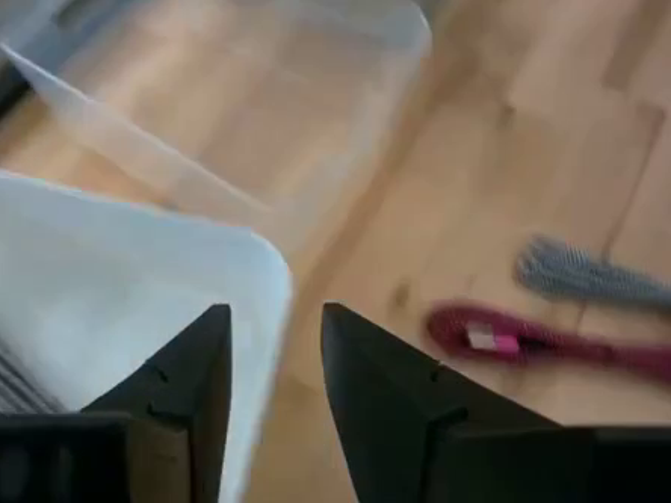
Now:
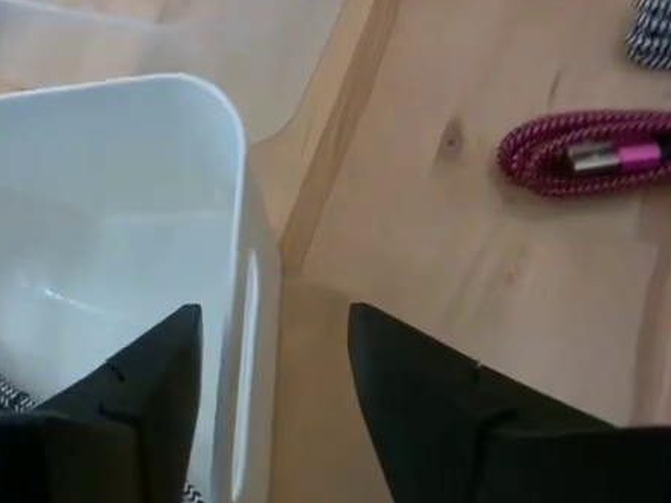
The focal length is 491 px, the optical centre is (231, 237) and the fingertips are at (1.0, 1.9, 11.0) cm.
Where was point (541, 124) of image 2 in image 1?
[457, 306]
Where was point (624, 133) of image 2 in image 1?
[500, 326]
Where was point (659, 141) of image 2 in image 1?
[519, 339]
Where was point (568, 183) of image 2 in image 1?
[464, 350]
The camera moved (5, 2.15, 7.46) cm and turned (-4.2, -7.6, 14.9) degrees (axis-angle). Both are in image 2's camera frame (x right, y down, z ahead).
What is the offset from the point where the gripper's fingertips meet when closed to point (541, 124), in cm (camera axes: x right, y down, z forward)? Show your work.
Match in image 1: (457, 306)
Lens distortion: small
Corrected for the turn = (457, 306) rotated by (4.2, 7.6, -14.9) degrees = (546, 200)
Parallax in y = 200 - 124 = 76 px
Pixels from centre = 200 - 237 = -37 px
Depth = (focal length * move down - pixels from centre * move ahead) / parallax = (491 * 2.15 - (-37) * 7.46) / 76 = (1055.65 - (-276.02)) / 76 = 1331.67 / 76 = 17.5 cm
Right of the camera: about 11.2 cm
Down from the camera: about -4.1 cm
Offset = (right, down, depth) - fingertips = (11.2, -4.1, 17.5) - (1.0, 1.9, 11.0) = (10.2, -6.0, 6.5) cm
If I closed now, would that point be between the fingertips? no
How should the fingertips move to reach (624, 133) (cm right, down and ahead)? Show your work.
Match in image 1: (500, 326)
Lens distortion: small
Corrected for the turn = (500, 326) rotated by (4.2, 7.6, -14.9) degrees = (600, 209)
Parallax in y = 209 - 133 = 76 px
Pixels from centre = 209 - 237 = -28 px
Depth = (focal length * move down - pixels from centre * move ahead) / parallax = (491 * 2.15 - (-28) * 7.46) / 76 = (1055.65 - (-208.88)) / 76 = 1264.53 / 76 = 16.6 cm
Right of the camera: about 13.5 cm
Down from the camera: about -3.6 cm
Offset = (right, down, depth) - fingertips = (13.5, -3.6, 16.6) - (1.0, 1.9, 11.0) = (12.5, -5.5, 5.6) cm
If I closed now, would that point be between the fingertips? no
